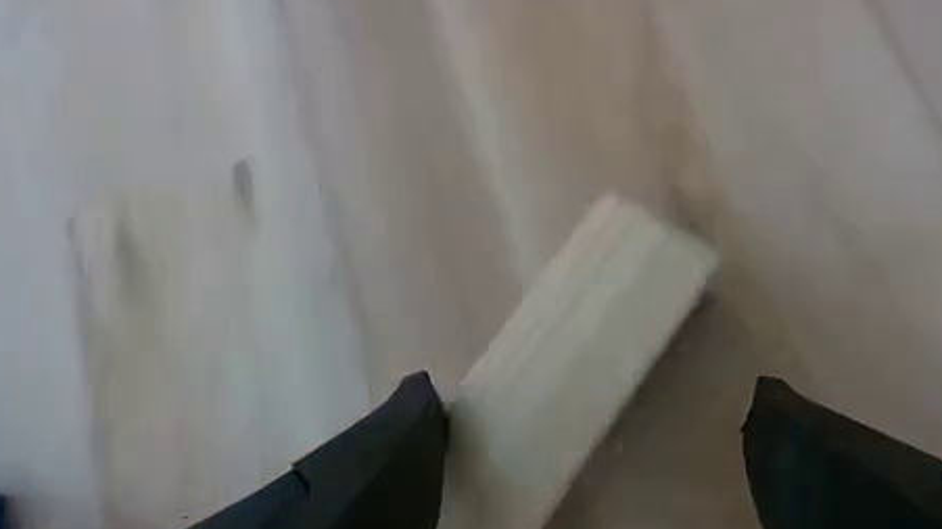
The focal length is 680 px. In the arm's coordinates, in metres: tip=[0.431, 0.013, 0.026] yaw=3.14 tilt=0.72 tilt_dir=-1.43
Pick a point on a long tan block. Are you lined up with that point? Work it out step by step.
Long tan block: pixel (564, 369)
Where the gripper would land if lowered vertically: (590, 416)
Offset right in the image ≈ -0.004 m
Offset up in the image ≈ 0.008 m
Image right, in the arm's axes = (cos(yaw), sin(yaw)) = (cos(3.14), sin(3.14)) = (-1.000, 0.002)
Image up, in the arm's axes = (-sin(yaw), cos(yaw)) = (-0.002, -1.000)
Move = offset right × image right + offset up × image up = -0.004 × (-1.000, 0.002) + 0.008 × (-0.002, -1.000) = (0.004, -0.008) m
Target = tip + move = (0.431, 0.013) + (0.004, -0.008) = (0.435, 0.005) m
Length of the move = √(0.004² + (-0.008)²) = 0.009 m
Lined up (within 0.02 m)? 0.009 < 0.02, so yes
